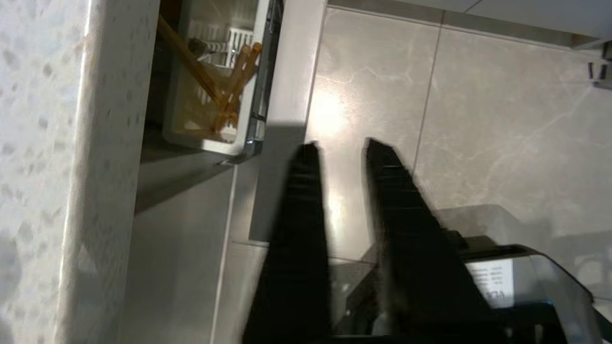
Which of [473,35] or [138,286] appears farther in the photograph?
[473,35]

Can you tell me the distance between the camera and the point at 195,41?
381mm

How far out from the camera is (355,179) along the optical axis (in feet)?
3.069

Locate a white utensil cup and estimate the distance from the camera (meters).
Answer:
(177, 128), 0.372 meters

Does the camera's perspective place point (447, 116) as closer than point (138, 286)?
No

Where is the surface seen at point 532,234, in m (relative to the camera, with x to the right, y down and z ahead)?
(0.576, 0.161, 0.968)

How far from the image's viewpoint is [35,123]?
10.4 cm

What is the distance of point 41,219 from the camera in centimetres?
10.6

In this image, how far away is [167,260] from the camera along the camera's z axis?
0.317m

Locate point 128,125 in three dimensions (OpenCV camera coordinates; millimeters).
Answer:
(-61, -16, 130)

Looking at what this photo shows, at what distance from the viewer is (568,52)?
0.904m

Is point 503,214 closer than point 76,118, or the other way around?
point 76,118

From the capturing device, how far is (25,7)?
10.2 cm

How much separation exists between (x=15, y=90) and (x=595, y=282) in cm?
124.9

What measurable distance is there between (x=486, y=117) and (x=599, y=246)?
0.456 meters

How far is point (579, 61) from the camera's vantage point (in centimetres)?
90.6

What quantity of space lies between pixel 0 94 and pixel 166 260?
0.757 feet

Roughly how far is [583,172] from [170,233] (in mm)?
1020
